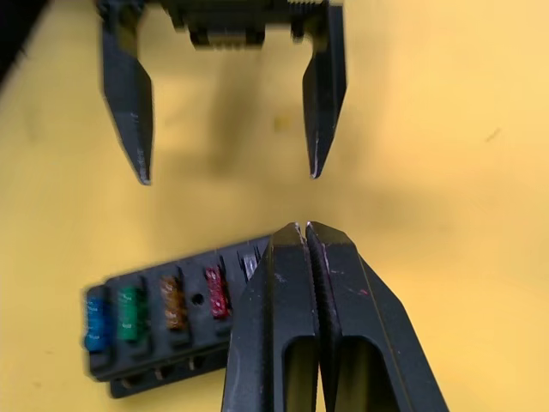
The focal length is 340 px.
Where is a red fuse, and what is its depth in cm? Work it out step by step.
Position in the image: (216, 283)
Edge pixels: (213, 267), (221, 318)
Apparent size = √((221 - 213)² + (318 - 267)²) = 52 px
Physical size ≈ 2.0 cm
Depth = focal length × physical size / apparent size = 340 × 2.0 / 52 = 13.1 cm
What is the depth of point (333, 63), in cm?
14.0
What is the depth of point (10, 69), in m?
0.216
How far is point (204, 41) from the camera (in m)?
0.167
